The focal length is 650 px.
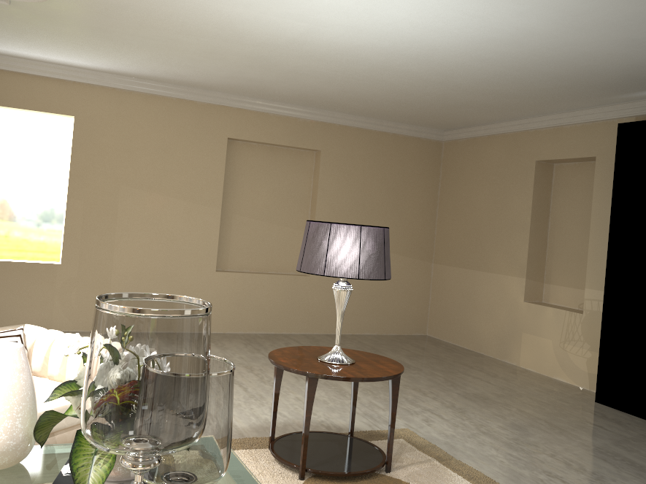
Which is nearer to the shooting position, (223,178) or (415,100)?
(415,100)

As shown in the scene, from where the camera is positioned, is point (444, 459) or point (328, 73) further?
point (328, 73)

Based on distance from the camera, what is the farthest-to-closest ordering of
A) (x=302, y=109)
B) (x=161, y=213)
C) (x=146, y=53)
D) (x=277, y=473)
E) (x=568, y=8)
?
1. (x=302, y=109)
2. (x=161, y=213)
3. (x=146, y=53)
4. (x=568, y=8)
5. (x=277, y=473)

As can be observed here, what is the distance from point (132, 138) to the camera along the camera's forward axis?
5.96m

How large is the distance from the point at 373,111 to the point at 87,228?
3023mm

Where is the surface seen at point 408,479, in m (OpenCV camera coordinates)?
(0.40, 1.12, 3.11)

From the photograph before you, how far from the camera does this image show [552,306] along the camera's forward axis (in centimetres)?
591

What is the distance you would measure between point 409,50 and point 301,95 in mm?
2017

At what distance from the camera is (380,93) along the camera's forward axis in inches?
223

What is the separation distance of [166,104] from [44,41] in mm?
1437

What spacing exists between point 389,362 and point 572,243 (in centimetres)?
335

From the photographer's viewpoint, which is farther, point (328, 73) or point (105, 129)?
point (105, 129)

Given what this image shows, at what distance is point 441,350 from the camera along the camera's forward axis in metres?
6.66

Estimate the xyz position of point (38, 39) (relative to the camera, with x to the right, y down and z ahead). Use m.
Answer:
(-2.15, -1.53, 4.77)

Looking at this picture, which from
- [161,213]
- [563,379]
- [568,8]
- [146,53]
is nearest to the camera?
[568,8]

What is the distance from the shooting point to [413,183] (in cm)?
732

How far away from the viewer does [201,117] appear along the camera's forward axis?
623 cm

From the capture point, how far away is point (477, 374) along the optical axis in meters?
5.66

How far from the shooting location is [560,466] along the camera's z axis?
3.54 metres

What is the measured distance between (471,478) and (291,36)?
2.80m

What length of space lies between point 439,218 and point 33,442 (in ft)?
19.3

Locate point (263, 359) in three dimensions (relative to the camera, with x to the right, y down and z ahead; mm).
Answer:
(-496, 981, 5445)

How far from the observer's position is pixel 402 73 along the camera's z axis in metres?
4.87
